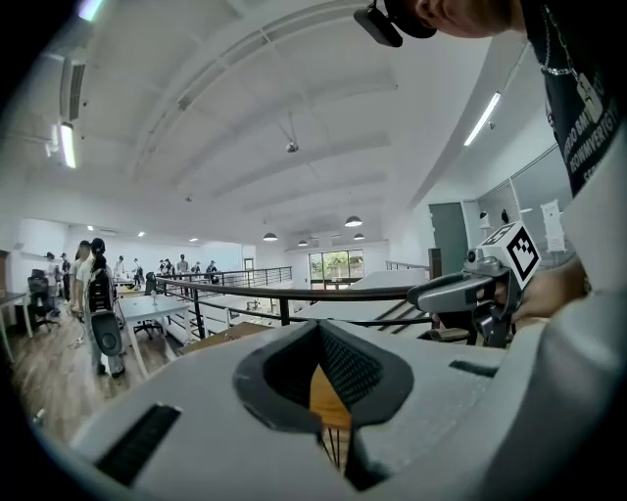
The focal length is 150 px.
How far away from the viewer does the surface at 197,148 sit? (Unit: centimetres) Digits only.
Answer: 227.3
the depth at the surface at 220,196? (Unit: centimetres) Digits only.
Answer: 443.7
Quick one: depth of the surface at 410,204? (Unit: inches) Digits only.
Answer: 96.4
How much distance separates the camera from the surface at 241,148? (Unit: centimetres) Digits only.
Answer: 265.2
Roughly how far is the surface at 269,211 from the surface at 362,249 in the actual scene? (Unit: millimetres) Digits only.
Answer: 4307
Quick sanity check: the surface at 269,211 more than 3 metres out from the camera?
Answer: Yes.
